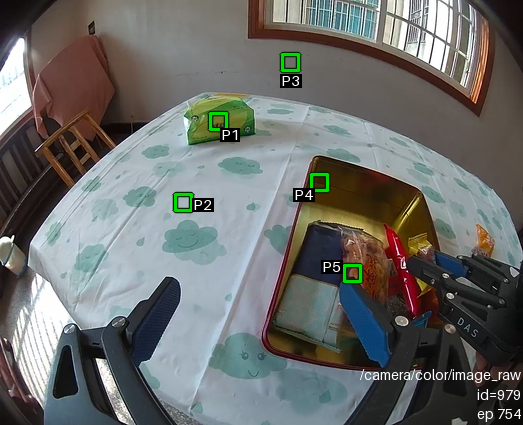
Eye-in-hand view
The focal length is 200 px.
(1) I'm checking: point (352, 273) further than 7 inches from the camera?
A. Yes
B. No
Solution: B
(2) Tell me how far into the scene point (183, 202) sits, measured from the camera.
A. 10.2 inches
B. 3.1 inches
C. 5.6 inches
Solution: A
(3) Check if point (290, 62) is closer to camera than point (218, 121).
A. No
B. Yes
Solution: A
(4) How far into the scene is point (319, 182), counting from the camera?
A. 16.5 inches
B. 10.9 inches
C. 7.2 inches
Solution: B
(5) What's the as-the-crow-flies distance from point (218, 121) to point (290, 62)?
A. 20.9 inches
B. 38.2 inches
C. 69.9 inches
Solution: B
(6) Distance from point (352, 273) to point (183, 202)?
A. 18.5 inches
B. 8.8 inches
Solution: B
